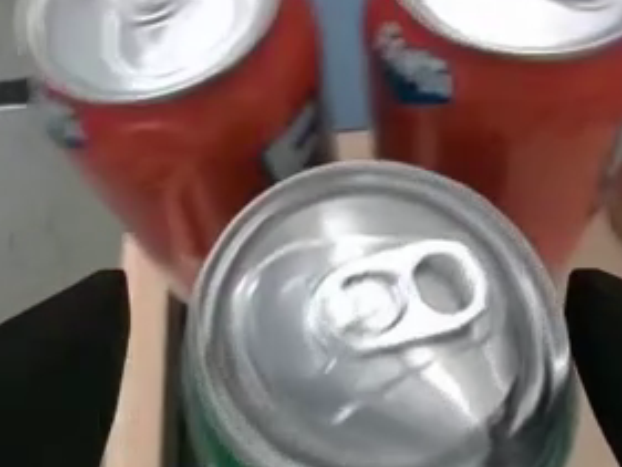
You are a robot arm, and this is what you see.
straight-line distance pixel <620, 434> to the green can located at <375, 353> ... 3.7 centimeters
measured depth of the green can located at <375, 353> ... 8.6 centimeters
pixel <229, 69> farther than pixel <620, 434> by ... 3.5 centimeters
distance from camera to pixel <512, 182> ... 15.2 centimeters
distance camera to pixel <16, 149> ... 134.5 centimeters
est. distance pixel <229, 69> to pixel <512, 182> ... 6.4 centimeters
